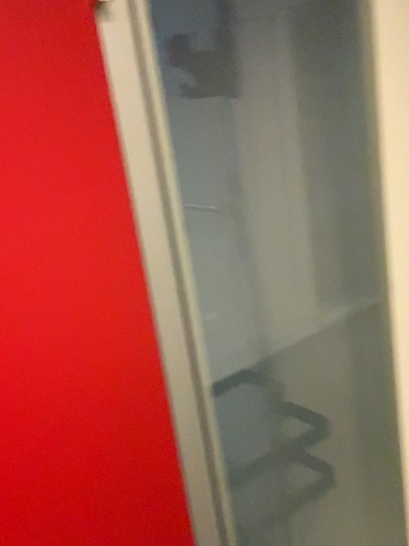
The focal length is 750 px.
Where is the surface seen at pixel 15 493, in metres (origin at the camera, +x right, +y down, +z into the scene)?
(-0.25, 0.29, 0.98)

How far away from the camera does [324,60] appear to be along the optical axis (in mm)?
1331

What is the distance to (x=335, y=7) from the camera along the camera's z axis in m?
1.27

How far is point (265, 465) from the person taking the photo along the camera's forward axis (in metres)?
1.30

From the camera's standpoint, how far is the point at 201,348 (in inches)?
74.3

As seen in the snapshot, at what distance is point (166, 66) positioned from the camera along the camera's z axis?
1743 millimetres

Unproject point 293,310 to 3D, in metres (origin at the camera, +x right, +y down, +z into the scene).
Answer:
(0.20, 0.08, 1.69)

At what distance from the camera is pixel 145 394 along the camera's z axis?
1071 mm

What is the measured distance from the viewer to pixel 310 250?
1.60 m

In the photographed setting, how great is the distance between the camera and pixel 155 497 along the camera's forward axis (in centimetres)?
111

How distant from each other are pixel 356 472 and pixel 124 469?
0.67 metres

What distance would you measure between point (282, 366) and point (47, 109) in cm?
82

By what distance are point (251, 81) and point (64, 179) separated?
0.74m

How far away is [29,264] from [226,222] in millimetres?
997

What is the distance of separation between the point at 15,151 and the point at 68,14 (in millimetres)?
183

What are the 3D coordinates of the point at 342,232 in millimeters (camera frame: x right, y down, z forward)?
(270, -78, 1453)

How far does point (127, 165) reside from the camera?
99 centimetres
